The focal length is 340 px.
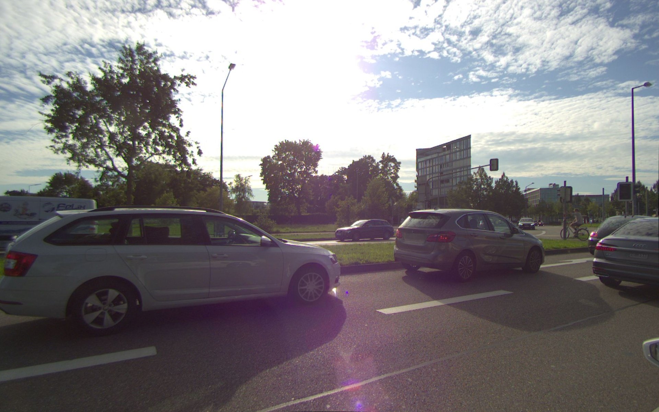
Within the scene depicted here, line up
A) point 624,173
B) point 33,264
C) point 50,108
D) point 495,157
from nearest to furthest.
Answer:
point 33,264 < point 50,108 < point 624,173 < point 495,157

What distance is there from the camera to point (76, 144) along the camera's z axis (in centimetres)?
1962

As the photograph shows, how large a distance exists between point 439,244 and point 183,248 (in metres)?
5.07

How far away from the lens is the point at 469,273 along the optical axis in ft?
25.9

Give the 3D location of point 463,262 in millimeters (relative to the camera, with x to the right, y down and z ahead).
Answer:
(2859, 1135, 7331)

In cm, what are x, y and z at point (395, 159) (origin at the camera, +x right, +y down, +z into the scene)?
(1450, -1067, 7683)

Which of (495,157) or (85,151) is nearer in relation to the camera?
(85,151)

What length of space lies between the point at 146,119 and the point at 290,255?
1953cm

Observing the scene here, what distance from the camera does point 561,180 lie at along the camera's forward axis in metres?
20.8

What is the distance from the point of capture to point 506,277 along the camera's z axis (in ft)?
25.2

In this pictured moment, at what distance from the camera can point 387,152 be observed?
253ft

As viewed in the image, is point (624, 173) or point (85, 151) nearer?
point (624, 173)

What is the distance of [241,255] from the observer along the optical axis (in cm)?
476

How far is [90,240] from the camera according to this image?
4.00 metres

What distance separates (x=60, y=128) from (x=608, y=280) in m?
23.8

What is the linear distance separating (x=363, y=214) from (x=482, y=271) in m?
31.5

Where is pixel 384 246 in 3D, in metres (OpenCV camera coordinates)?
(1.92, 1.32, 12.36)

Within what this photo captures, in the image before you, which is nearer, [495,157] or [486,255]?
[486,255]

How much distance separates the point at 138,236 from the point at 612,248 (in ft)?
27.6

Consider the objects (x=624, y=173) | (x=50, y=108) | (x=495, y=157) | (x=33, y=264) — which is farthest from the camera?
(x=495, y=157)

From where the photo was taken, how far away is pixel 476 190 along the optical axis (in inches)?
3039

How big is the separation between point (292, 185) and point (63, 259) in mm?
74814

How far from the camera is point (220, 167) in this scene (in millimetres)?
21923
